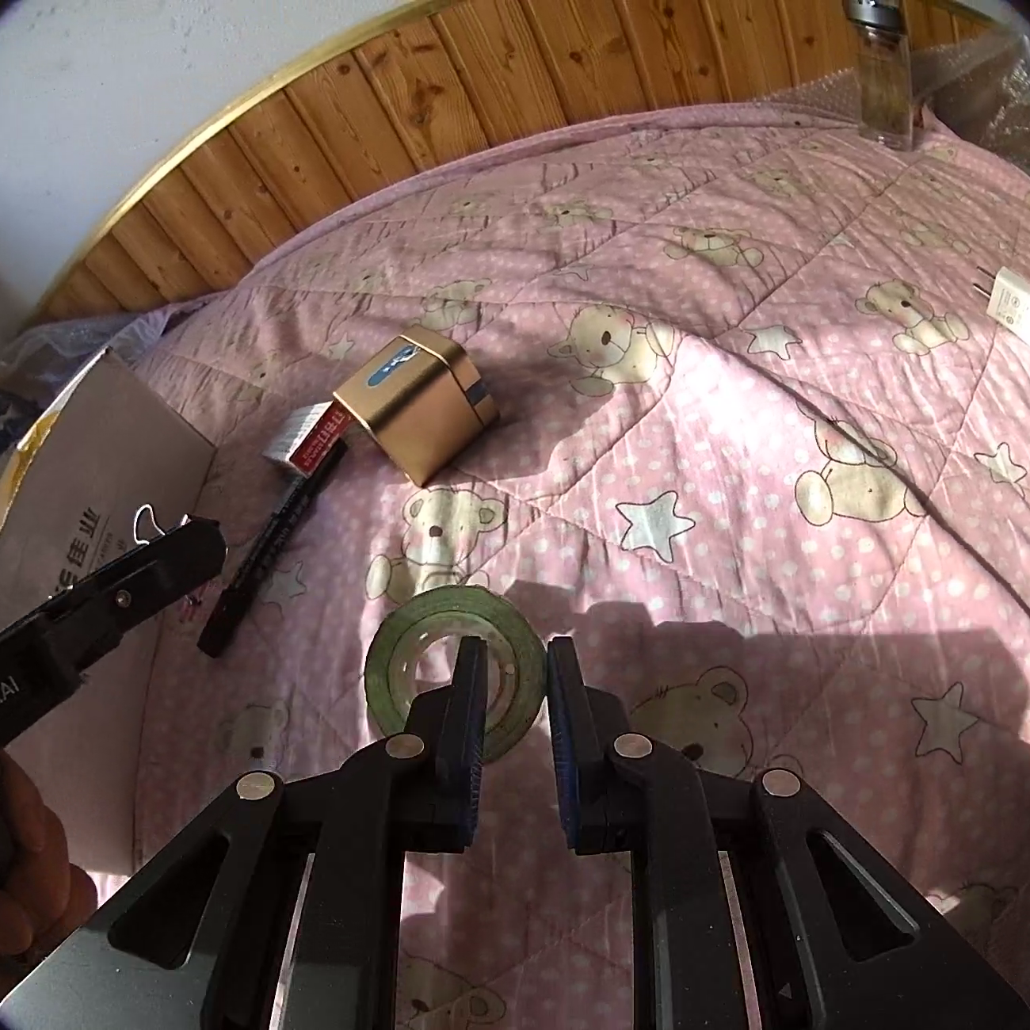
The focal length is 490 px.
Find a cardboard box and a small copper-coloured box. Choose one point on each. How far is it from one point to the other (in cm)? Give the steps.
Cardboard box: at (109, 448), depth: about 22.1 cm
Small copper-coloured box: at (421, 398), depth: about 19.4 cm
Gap in the image plane: about 20.8 cm
Depth gap = 22.1 - 19.4 = 2.7 cm
Distance = sqrt(gap in the image plane^2 + depth gap^2) = sqrt(20.8^2 + 2.7^2) = 21.0 cm
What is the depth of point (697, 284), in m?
0.231
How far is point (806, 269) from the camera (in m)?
0.212
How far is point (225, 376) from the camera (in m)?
0.387
